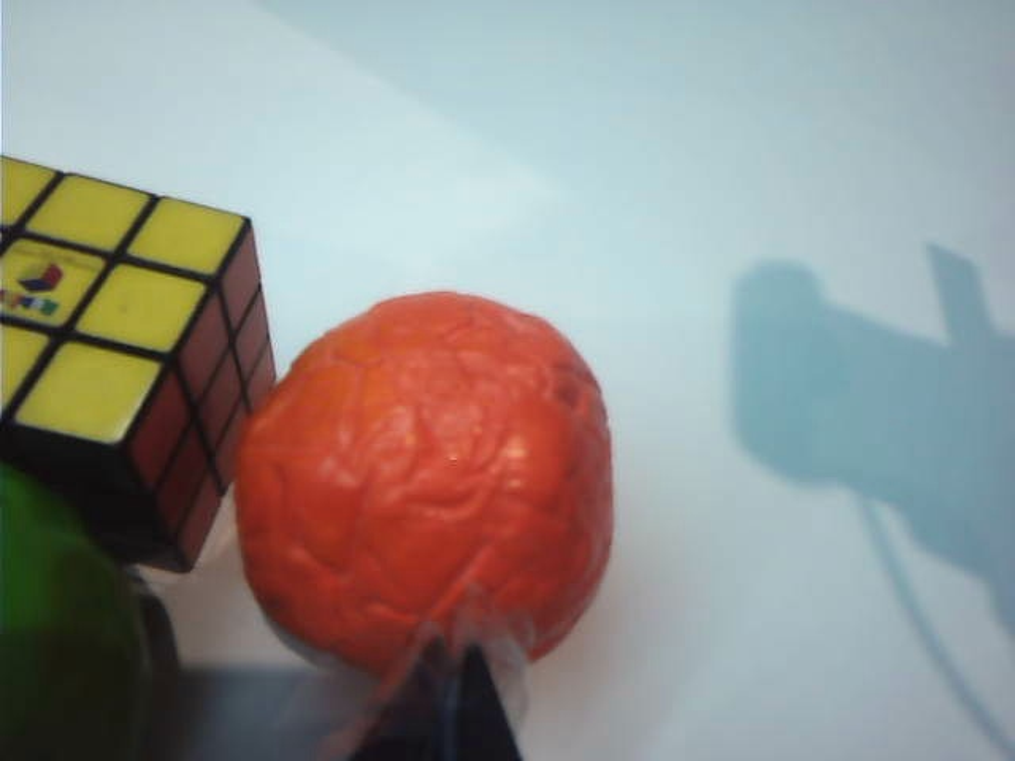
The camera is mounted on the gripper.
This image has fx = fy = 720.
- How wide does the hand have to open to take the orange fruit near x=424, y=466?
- approx. 0.065 m
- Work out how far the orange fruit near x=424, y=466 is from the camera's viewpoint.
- approx. 0.111 m
